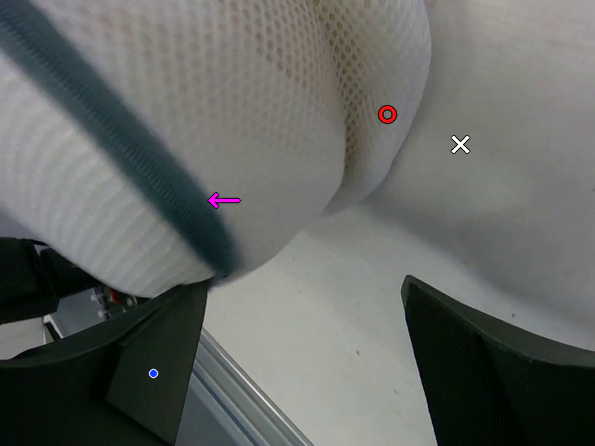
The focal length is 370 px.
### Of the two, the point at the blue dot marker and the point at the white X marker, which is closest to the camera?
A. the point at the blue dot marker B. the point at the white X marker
A

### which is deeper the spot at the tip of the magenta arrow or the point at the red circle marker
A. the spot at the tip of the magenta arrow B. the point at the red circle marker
B

